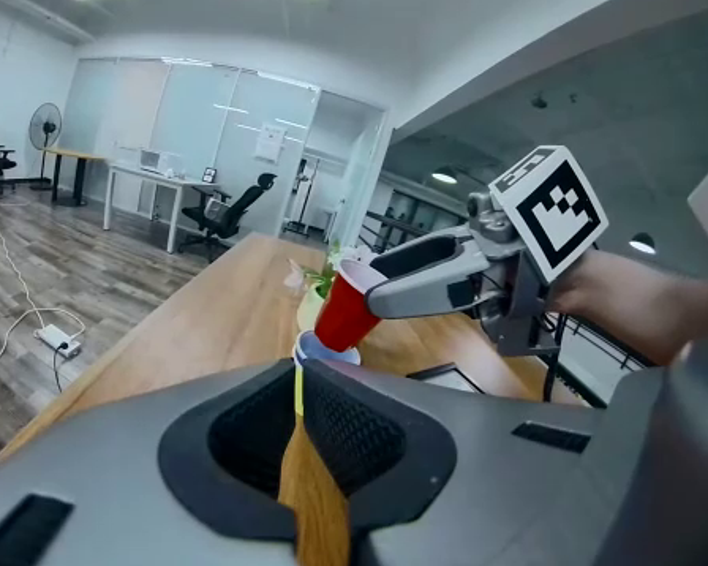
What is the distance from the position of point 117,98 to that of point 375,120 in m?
4.090

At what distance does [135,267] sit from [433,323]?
2231 millimetres

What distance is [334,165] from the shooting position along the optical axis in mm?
3903

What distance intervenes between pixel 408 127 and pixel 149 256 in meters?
3.380

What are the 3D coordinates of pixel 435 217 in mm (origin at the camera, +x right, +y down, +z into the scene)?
(1792, -1367, 5086)

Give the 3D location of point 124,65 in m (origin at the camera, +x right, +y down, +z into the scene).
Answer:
(-3.374, -3.342, 1.625)

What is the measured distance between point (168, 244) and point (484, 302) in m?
2.704

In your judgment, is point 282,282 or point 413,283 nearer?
point 413,283

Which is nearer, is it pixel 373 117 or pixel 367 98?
pixel 367 98

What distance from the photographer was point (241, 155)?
2.652 m

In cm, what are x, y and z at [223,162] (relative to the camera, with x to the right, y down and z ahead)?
(-171.7, -163.3, 262.7)

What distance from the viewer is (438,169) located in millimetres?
4732

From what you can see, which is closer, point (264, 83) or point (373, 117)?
point (264, 83)

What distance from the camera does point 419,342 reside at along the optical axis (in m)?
0.581

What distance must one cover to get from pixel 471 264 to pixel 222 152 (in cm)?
348.1

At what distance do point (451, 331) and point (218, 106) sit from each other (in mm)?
3619

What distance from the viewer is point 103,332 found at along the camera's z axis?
868 mm

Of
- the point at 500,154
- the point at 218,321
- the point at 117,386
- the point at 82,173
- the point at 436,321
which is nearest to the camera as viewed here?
the point at 117,386

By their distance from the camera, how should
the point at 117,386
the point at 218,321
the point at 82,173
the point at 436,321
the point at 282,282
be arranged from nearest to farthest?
1. the point at 117,386
2. the point at 218,321
3. the point at 282,282
4. the point at 436,321
5. the point at 82,173

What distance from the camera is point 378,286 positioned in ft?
0.638

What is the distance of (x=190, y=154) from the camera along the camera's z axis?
247.2 cm

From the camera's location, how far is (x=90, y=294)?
99.3 centimetres

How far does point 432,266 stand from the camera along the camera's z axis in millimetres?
191
